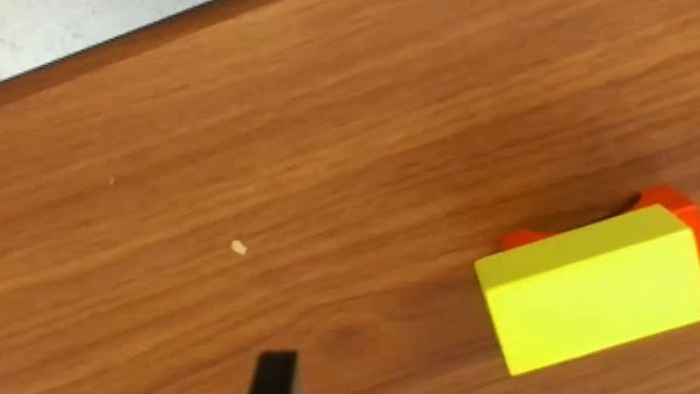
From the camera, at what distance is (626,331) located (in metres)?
0.232

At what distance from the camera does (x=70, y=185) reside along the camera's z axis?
0.292 m

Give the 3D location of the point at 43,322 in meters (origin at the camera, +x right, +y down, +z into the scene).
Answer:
(-0.108, 0.045, 0.304)

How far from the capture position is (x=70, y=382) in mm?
310

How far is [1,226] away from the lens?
29.6cm

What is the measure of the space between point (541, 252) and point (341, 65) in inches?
3.47

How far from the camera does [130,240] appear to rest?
0.296 m

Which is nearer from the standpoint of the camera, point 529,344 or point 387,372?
point 529,344

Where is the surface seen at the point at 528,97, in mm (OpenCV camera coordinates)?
(58, -32, 278)

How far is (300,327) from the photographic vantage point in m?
0.301

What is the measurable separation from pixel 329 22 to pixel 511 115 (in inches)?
2.56

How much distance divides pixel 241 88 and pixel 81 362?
11.5 cm

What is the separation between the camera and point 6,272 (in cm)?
30.0

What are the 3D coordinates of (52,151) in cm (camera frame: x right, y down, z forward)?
(-9.7, -1.4, 29.0)

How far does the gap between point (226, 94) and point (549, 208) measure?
4.45 inches

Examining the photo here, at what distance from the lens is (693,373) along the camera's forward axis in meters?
0.302

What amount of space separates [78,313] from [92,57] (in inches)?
3.47

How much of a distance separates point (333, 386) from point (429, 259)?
2.36 inches

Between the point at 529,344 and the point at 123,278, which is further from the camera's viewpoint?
the point at 123,278

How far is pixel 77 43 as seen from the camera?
3.303 ft

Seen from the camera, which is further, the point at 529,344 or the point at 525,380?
the point at 525,380
